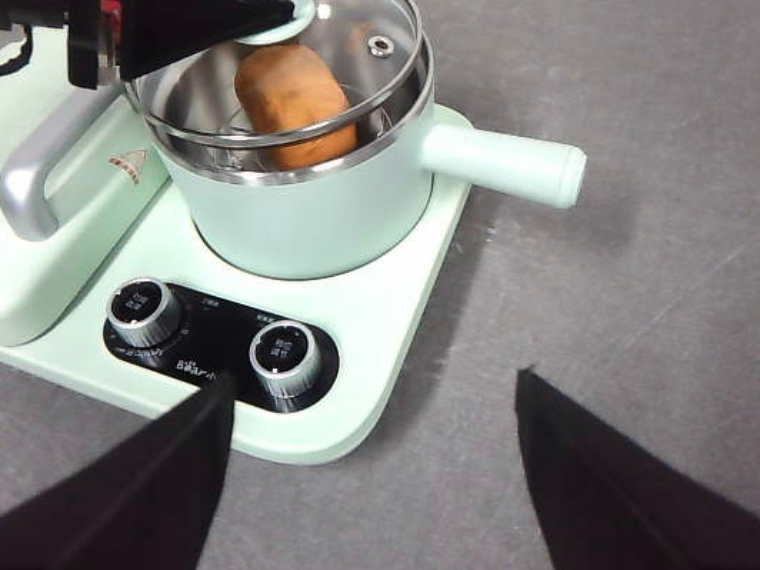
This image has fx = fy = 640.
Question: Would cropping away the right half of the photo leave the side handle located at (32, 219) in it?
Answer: Yes

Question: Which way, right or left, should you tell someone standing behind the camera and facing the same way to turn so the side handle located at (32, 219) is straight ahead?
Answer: Left

